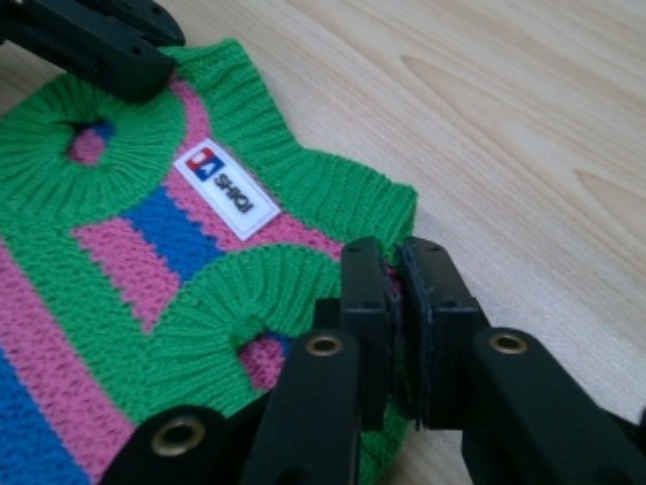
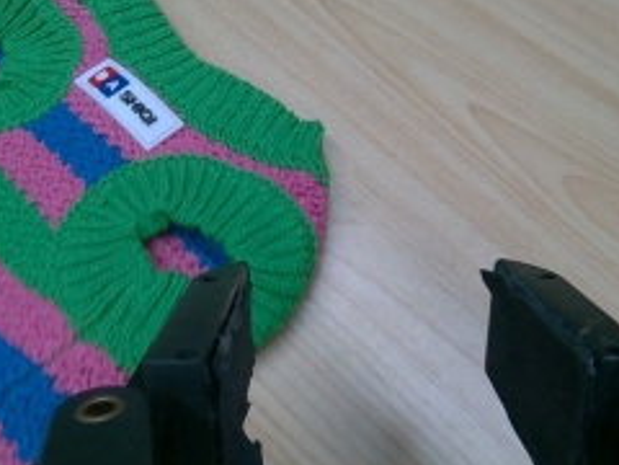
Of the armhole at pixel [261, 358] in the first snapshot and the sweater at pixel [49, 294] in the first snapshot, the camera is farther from the sweater.
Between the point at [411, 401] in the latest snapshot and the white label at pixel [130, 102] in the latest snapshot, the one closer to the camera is the point at [411, 401] in the latest snapshot.
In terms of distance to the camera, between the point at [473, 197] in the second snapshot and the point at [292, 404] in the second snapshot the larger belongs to the point at [473, 197] in the second snapshot.
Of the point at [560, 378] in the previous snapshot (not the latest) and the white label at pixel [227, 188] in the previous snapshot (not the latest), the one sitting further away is the white label at pixel [227, 188] in the previous snapshot (not the latest).
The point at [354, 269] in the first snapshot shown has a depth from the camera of 9 centimeters.
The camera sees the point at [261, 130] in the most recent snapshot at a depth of 17 centimeters.
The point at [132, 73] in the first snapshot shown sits 14 centimeters from the camera.
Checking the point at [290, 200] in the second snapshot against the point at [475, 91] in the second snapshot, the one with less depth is the point at [290, 200] in the second snapshot.
